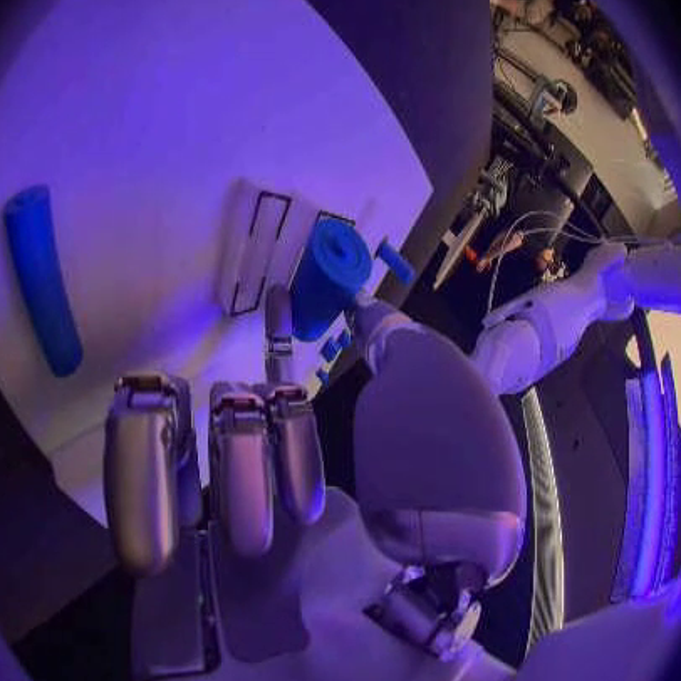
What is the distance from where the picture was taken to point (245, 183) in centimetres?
8.9

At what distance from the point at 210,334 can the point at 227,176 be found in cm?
7.7

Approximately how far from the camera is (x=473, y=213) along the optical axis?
1333mm

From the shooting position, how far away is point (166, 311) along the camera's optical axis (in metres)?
0.090

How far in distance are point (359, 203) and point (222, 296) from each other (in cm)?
11.8

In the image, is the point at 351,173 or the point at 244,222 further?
the point at 351,173

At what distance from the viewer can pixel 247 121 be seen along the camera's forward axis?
71mm

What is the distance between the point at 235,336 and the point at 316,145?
0.109m

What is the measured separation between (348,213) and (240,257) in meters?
0.095

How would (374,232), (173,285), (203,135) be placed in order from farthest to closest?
(374,232)
(173,285)
(203,135)

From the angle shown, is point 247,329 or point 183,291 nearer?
point 183,291

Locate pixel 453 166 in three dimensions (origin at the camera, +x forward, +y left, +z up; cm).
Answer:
(29.4, -17.9, 21.8)

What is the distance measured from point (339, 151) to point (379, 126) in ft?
0.128

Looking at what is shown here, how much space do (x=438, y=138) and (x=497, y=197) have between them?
1263 millimetres

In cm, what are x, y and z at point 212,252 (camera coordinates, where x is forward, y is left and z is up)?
(9.5, 6.1, 3.5)

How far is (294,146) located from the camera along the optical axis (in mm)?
95

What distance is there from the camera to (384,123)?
13.0 cm

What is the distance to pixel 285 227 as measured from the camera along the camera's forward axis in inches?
4.24

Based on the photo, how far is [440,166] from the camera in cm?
25.3

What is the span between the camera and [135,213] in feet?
0.183

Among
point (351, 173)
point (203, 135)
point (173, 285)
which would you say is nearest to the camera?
point (203, 135)

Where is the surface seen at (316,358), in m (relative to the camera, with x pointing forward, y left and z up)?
(0.297, 0.032, -0.019)

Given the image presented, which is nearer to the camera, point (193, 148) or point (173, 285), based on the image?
point (193, 148)
